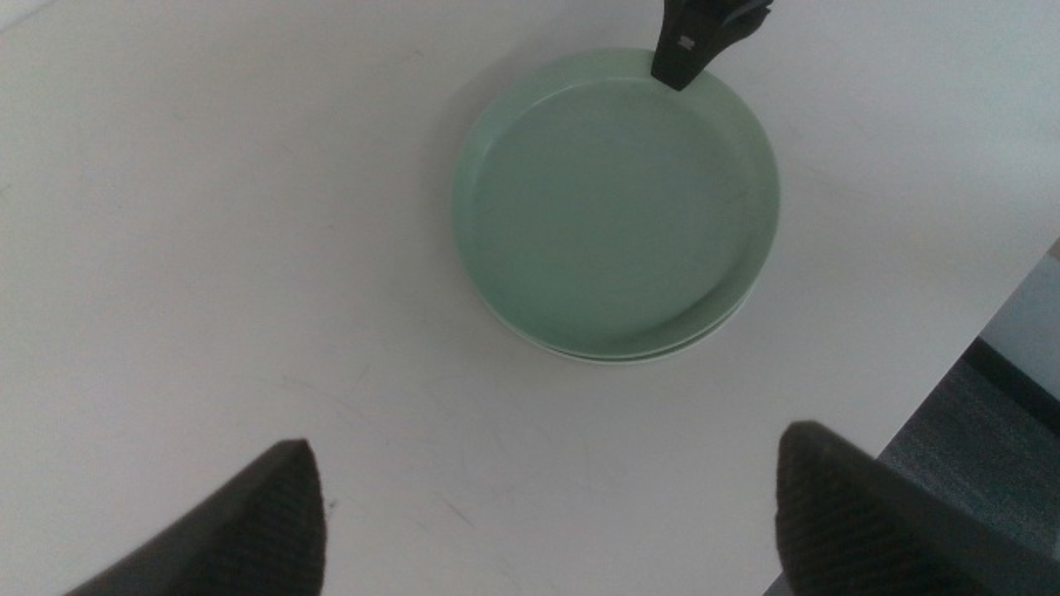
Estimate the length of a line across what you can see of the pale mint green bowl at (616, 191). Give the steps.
Real span ≈ 19.6 cm
Edges: (462, 149), (763, 261)
Span in pixels = sqrt((763 - 462)^2 + (261 - 149)^2) = 321 px
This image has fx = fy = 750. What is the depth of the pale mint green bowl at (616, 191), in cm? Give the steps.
Depth = focal length * real span / span in pixels = 750 * 19.6 / 321 = 45.8 cm
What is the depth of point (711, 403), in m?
0.430
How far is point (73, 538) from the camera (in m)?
0.395
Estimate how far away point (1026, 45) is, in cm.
54.5
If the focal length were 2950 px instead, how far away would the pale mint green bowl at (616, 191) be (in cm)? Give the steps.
Depth = focal length * real span / span in pixels = 2950 * 19.6 / 321 = 180.1 cm
